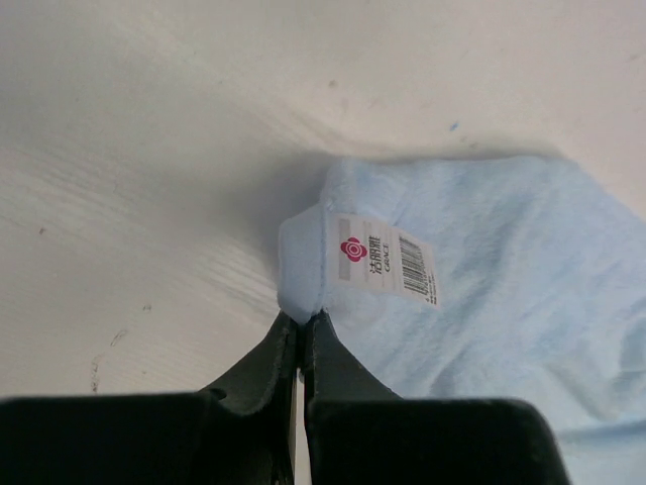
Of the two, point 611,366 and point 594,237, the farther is point 611,366.
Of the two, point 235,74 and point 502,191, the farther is point 502,191.
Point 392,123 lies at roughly 22.8 cm from the camera.
